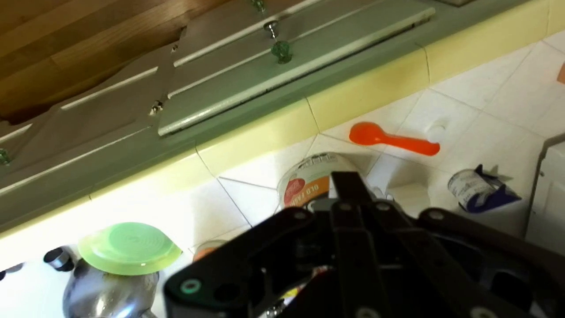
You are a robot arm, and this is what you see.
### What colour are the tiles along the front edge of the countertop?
Yellow

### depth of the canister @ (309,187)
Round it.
approximately 41 cm

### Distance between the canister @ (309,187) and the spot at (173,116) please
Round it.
approximately 25 cm

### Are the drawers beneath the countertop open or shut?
Shut

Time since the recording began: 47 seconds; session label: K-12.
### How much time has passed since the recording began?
47 seconds have passed since the recording began.

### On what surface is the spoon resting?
On the tiled countertop

